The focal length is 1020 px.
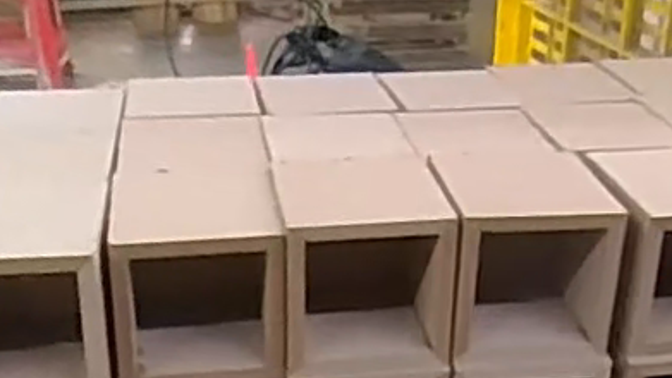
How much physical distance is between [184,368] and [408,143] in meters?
0.131

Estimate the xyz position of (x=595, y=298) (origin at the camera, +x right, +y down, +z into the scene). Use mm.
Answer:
(99, 41, 387)

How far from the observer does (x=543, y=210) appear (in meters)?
0.367

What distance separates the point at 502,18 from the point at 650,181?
22.59 inches

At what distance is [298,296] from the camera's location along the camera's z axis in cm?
36.3

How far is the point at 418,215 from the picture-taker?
36.0cm

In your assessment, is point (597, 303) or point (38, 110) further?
point (38, 110)

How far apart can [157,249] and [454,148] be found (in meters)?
0.136

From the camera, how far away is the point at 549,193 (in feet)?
1.237

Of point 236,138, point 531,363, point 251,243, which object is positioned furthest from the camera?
point 236,138

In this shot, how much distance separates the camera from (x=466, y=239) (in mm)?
362

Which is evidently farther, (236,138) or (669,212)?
(236,138)

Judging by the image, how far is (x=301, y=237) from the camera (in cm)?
35.2

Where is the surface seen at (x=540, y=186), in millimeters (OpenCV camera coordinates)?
(77, -1, 384)

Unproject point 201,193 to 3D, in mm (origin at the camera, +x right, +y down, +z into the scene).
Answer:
(-50, 2, 381)

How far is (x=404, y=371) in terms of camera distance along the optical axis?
15.10 inches

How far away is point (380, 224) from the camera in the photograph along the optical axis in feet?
1.173

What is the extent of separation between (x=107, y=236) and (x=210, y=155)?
77 millimetres

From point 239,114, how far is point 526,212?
0.154m

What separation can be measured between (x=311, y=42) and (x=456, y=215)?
3.182ft

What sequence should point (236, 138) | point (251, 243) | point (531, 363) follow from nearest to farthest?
point (251, 243), point (531, 363), point (236, 138)

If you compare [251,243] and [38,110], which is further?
[38,110]

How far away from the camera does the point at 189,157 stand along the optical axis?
16.29 inches
